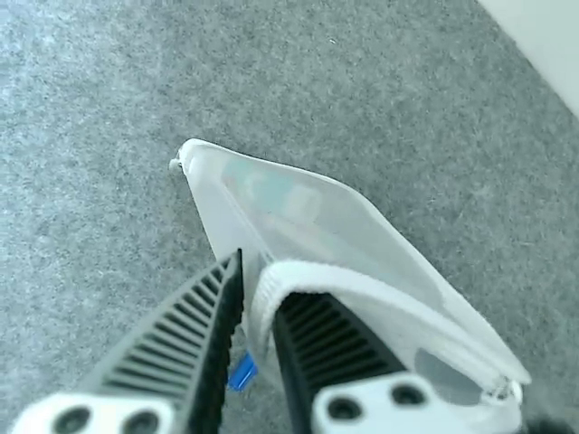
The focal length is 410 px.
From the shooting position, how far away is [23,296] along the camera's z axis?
0.830ft

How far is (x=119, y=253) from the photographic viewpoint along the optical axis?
0.268 m

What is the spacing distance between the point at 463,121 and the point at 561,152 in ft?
0.340

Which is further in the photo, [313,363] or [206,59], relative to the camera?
[206,59]

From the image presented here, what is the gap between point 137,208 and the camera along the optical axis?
10.76 inches

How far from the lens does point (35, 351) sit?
0.828 feet

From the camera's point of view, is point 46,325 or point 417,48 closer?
point 46,325

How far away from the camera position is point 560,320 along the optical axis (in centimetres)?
34.9

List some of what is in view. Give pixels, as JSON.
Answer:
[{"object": "pouch", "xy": [308, 217]}]

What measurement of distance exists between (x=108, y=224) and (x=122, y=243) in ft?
0.051

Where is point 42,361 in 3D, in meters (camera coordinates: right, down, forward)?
(-0.152, 0.086, 0.253)

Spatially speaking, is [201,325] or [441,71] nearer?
[201,325]

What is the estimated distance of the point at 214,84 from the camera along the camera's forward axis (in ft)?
0.963

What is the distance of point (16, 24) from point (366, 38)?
0.819ft

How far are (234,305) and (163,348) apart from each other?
0.032 meters

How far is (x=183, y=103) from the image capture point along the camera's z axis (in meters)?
0.287

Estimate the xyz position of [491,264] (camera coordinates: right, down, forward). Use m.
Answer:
(0.166, 0.035, 0.335)

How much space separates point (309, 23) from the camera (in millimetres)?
320
